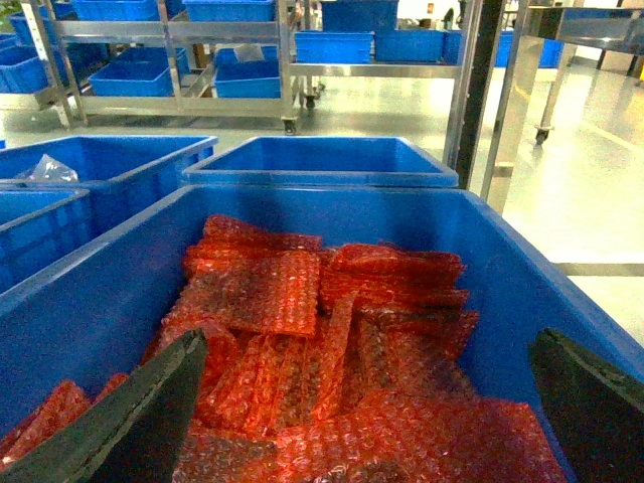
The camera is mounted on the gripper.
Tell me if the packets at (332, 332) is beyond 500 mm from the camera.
No.
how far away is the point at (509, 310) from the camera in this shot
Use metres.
0.318 m.
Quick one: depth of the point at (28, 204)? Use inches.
19.4 in.
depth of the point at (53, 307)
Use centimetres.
25.9 cm.
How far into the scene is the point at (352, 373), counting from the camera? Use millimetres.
319 mm.
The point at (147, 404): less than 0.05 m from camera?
No.
